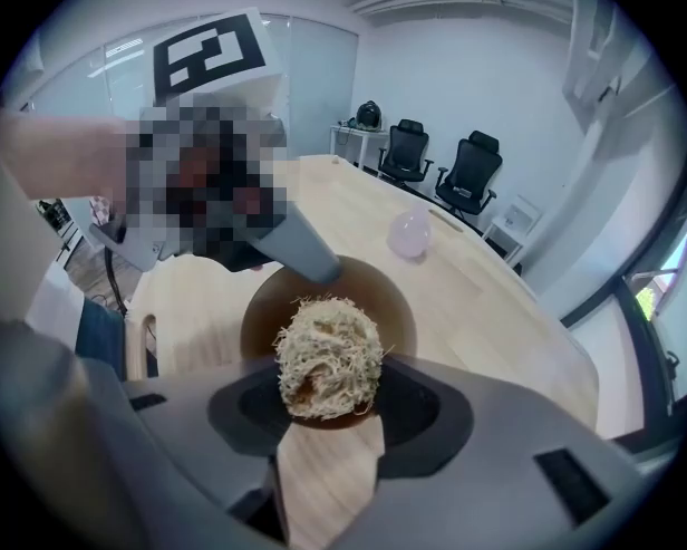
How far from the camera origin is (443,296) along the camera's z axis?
248 mm

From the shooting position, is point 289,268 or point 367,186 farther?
point 367,186

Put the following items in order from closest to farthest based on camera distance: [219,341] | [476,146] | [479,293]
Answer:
[219,341], [479,293], [476,146]

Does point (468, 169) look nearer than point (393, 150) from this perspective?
Yes

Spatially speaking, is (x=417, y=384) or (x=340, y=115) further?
(x=340, y=115)

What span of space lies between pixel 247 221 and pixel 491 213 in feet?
7.802

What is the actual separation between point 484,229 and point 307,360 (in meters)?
2.398

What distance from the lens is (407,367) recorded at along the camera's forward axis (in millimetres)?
78

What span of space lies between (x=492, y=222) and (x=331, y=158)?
166.1 centimetres

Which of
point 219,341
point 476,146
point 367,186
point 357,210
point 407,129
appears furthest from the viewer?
point 407,129

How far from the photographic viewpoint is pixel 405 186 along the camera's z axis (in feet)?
6.683

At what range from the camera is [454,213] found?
165.5 centimetres

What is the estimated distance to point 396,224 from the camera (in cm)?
29.0

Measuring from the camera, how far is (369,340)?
89mm

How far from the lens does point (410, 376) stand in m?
0.068

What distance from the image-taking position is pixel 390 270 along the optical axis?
271 millimetres

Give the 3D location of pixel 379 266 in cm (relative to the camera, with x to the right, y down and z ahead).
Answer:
(6.0, -1.5, 27.5)

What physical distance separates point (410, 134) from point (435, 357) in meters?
2.503

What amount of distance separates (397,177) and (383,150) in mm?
373

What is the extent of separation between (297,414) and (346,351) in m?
0.046

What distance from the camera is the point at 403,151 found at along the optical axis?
5.860 ft

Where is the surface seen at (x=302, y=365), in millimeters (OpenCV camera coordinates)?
(-20, 46, 78)

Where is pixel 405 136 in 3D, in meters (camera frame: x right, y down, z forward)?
(0.794, -1.745, 1.703)
